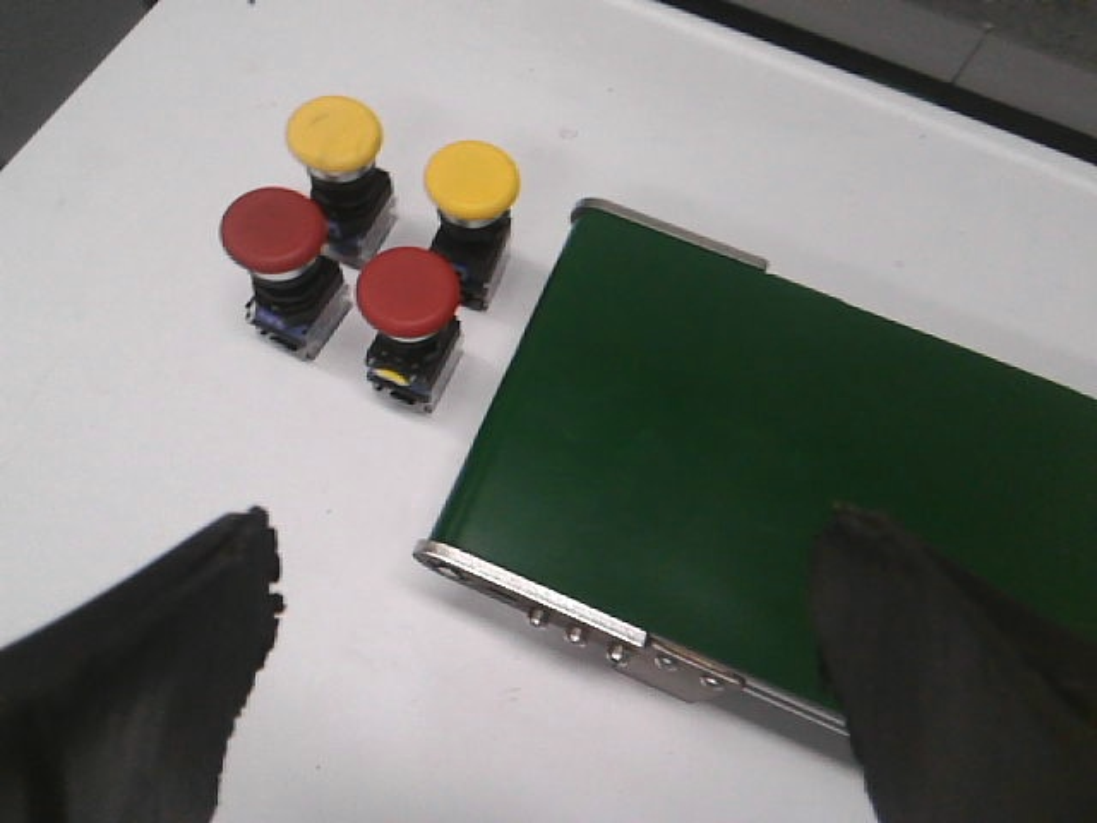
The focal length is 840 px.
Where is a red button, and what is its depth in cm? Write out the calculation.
Location: (276, 230)
Opposite edges: (221, 231), (326, 231)
Apparent span = 326 − 221 = 105 px
Real span ≈ 3.8 cm
Distance from the camera = focal length × real span / apparent span = 840 × 3.8 / 105 = 30.4 cm
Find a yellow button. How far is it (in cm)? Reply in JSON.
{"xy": [336, 132], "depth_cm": 34.2}
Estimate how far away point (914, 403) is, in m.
0.320
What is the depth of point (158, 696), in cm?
7.9
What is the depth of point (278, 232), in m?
0.318
